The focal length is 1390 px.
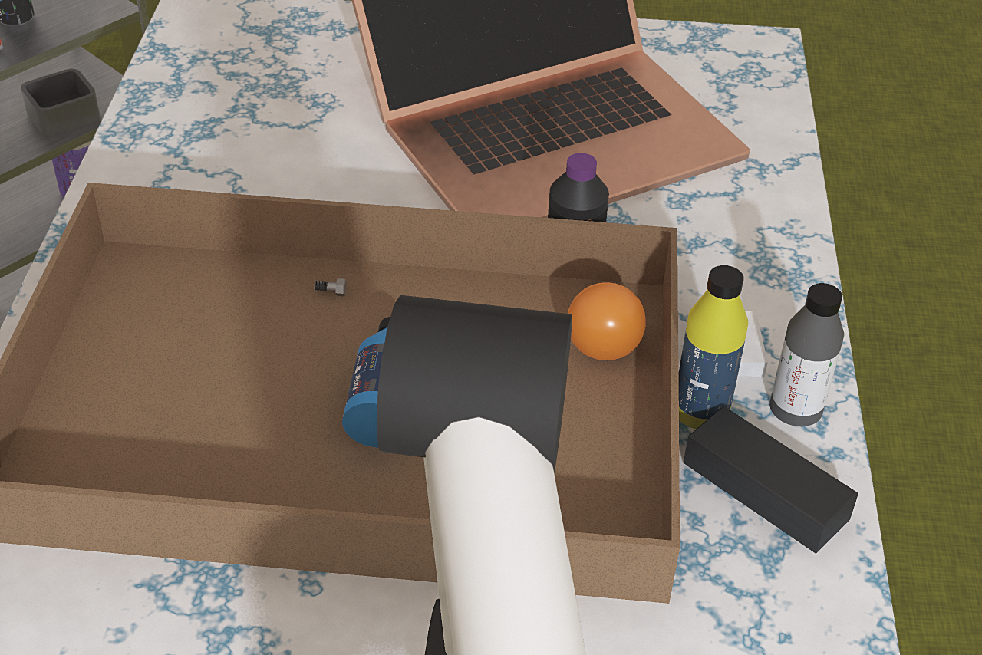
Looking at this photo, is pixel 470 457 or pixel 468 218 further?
pixel 468 218

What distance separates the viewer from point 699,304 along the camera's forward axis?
3.985 ft

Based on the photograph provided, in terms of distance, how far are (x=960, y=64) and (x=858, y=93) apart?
0.28 meters

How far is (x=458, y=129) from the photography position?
160.3 centimetres

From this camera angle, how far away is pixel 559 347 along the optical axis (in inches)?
22.18

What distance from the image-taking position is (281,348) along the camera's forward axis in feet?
4.42

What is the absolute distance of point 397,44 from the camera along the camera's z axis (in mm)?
1606

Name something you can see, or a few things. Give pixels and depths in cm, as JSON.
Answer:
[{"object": "laptop", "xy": [532, 100], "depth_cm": 165.0}, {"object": "bottle", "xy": [808, 358], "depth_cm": 123.4}]

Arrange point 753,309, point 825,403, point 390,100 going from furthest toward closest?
1. point 390,100
2. point 753,309
3. point 825,403

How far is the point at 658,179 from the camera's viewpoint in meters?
1.54

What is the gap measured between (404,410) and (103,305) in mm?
896

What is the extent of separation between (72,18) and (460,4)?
2.533 ft

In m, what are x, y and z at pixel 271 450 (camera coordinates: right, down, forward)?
(-0.199, 0.111, 1.253)

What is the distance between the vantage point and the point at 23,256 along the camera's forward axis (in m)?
2.21

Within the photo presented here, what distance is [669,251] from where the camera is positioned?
137.6 centimetres

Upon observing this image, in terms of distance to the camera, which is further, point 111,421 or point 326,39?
point 326,39

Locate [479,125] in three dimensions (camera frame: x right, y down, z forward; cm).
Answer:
(-1.3, -23.5, 161.0)

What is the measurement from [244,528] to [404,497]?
0.504 feet
